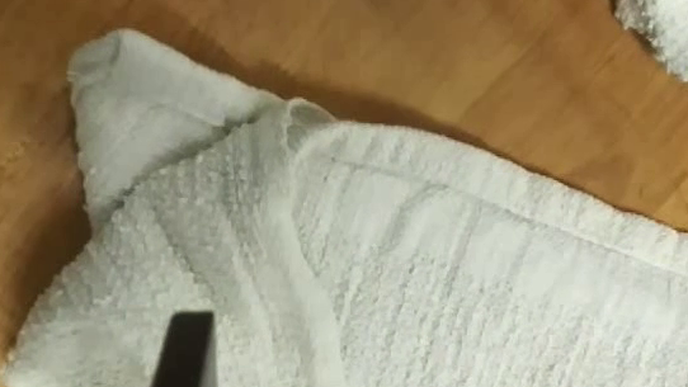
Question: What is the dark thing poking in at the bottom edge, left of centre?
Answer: The tip of a gripper finger

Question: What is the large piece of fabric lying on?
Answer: A brown wooden surface

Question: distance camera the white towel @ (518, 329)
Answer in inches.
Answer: 11.4 inches

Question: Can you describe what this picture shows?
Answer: A rumpled, partly folded white towel lies on a brown wooden surface, with a dark gripper tip at the bottom edge and a bit of another white fluffy item in the top right corner.

